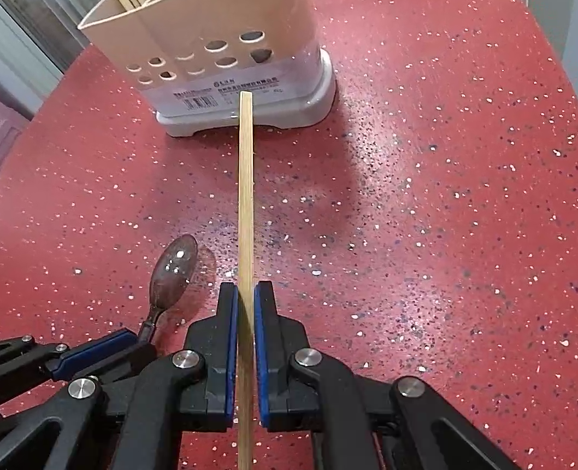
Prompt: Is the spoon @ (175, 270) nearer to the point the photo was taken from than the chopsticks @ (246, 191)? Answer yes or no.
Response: no

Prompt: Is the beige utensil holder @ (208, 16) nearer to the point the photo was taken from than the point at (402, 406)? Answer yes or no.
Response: no

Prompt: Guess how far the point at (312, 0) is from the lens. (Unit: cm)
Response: 33

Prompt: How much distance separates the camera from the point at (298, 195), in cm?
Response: 22

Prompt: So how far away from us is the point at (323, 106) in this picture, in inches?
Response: 9

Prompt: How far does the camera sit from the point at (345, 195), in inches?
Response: 8

